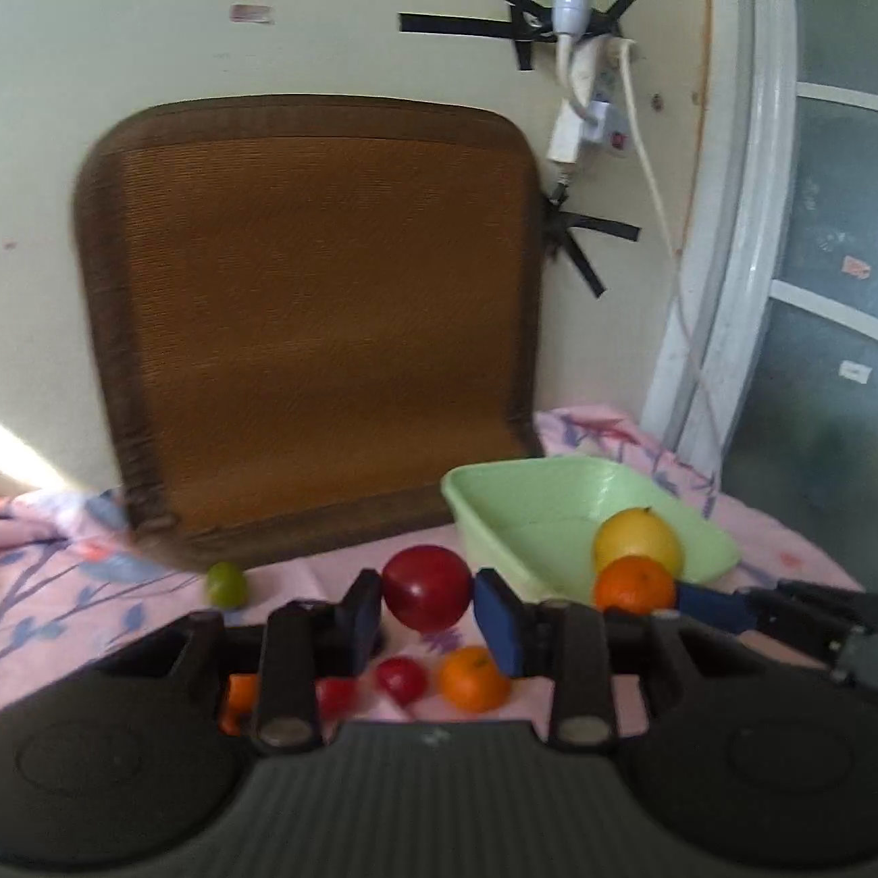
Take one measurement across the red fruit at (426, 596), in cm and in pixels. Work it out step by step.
True size: about 2.6 cm
Edge pixels: (426, 546), (426, 633)
Size in the image = 633 - 546 = 87 px
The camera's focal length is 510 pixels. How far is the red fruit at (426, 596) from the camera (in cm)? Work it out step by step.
Depth = focal length * true size / size in the image = 510 * 2.6 / 87 = 15.2 cm
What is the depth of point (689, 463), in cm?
63.1
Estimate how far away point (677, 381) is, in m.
0.619
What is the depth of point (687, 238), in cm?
55.8
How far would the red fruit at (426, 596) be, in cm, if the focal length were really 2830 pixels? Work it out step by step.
Depth = focal length * true size / size in the image = 2830 * 2.6 / 87 = 84.6 cm
